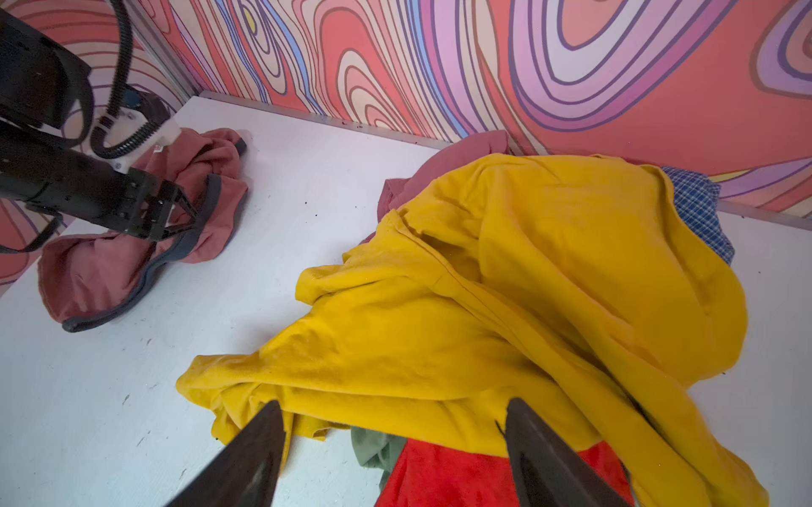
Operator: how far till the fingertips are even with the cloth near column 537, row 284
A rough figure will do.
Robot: To be level with the cloth near column 537, row 284, the gripper must still advance 10 centimeters.
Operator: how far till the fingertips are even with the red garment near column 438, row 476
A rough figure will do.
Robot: To be level with the red garment near column 438, row 476, the gripper must still advance 5 centimeters.
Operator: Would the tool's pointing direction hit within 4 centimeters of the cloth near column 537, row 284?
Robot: Nope.
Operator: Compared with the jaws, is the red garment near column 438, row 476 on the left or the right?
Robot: The red garment near column 438, row 476 lies to the gripper's right.
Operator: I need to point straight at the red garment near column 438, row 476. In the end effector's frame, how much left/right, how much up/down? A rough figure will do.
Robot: To center the red garment near column 438, row 476 on the tool axis, the gripper moves 3 centimeters to the right and 13 centimeters down.
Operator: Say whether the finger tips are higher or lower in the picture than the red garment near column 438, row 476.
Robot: In the picture, the finger tips appear higher than the red garment near column 438, row 476.
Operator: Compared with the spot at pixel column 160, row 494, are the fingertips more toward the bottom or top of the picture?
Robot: The fingertips are closer to the top edge than the spot at pixel column 160, row 494.
